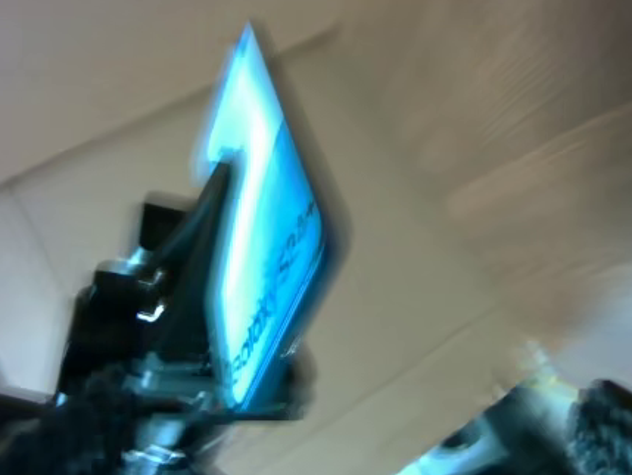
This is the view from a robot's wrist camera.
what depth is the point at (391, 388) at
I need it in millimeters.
It's about 888mm away.
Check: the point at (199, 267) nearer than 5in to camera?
no
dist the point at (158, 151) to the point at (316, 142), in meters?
roughly 0.278m
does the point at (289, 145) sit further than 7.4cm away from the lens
yes
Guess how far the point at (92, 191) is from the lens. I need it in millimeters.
I'd say 858mm.
